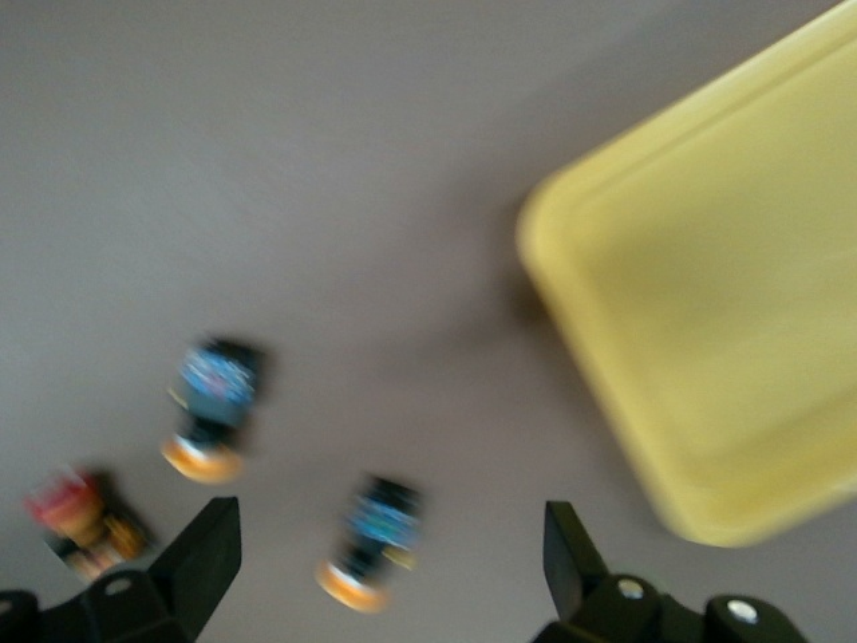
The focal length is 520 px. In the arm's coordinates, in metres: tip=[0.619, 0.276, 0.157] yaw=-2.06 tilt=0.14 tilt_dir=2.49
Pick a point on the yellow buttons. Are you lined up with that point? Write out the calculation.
Yellow buttons: pixel (214, 402)
Spot straight below the gripper: (417, 356)
Error right in the image ≈ -0.124 m
Error up in the image ≈ -0.025 m
Image right, in the arm's axes = (cos(yaw), sin(yaw)) = (cos(-2.06), sin(-2.06)) = (-0.470, -0.883)
Image up, in the arm's axes = (-sin(yaw), cos(yaw)) = (0.883, -0.470)
Move = error right × image right + error up × image up = -0.124 × (-0.470, -0.883) + (-0.025) × (0.883, -0.470) = (0.036, 0.121) m
New position = tip + move = (0.619, 0.276) + (0.036, 0.121) = (0.655, 0.397) m
Distance to move = √(0.036² + 0.121²) = 0.126 m
Lined up (within 0.02 m)? 0.126 ≥ 0.02, so no
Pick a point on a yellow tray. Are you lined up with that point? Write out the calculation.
Yellow tray: pixel (723, 308)
Spot straight below the gripper: (417, 356)
Error right in the image ≈ 0.185 m
Error up in the image ≈ 0.029 m
Image right, in the arm's axes = (cos(yaw), sin(yaw)) = (cos(-2.06), sin(-2.06)) = (-0.470, -0.883)
Image up, in the arm's axes = (-sin(yaw), cos(yaw)) = (0.883, -0.470)
Move = error right × image right + error up × image up = 0.185 × (-0.470, -0.883) + 0.029 × (0.883, -0.470) = (-0.061, -0.177) m
New position = tip + move = (0.619, 0.276) + (-0.061, -0.177) = (0.558, 0.099) m
Distance to move = √((-0.061)² + (-0.177)²) = 0.187 m
Lined up (within 0.02 m)? 0.187 ≥ 0.02, so no
